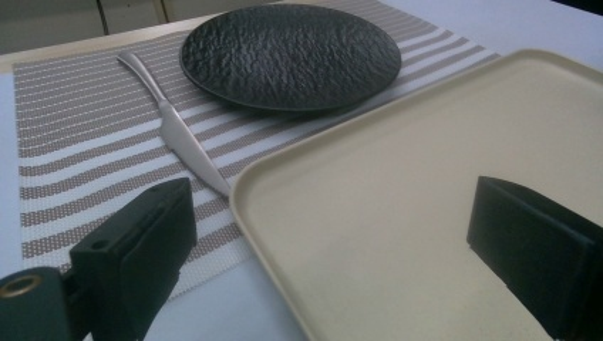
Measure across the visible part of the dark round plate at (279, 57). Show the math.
Physical span ≈ 20.1 cm
Edges: (181, 57), (400, 57)
Apparent span = 400 - 181 = 219 px
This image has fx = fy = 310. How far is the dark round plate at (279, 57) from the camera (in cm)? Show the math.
Distance = focal length · physical span / apparent span = 310 · 20.1 / 219 = 28.5 cm
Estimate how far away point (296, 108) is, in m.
0.231
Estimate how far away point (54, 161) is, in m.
0.215
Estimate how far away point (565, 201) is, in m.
0.209
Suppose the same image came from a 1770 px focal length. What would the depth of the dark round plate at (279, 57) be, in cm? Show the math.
Distance = focal length · physical span / apparent span = 1770 · 20.1 / 219 = 162.5 cm
